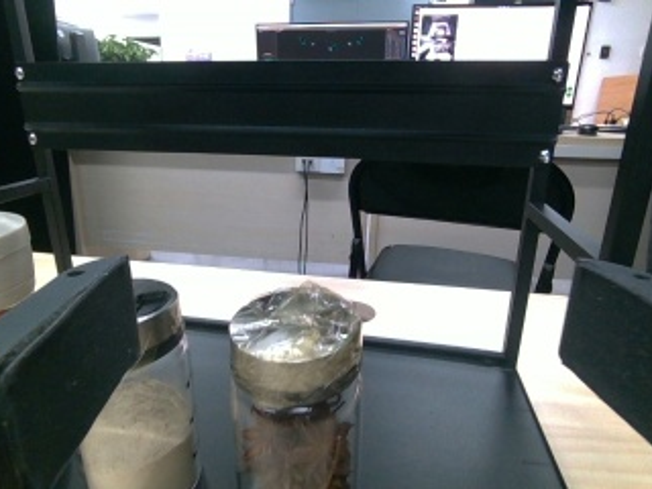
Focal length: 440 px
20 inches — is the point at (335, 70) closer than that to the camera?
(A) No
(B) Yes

B

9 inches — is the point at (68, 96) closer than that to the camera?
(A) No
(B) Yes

A

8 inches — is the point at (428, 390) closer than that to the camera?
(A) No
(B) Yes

A

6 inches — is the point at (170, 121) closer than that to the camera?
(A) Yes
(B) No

B

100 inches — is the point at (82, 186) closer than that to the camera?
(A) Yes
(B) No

A

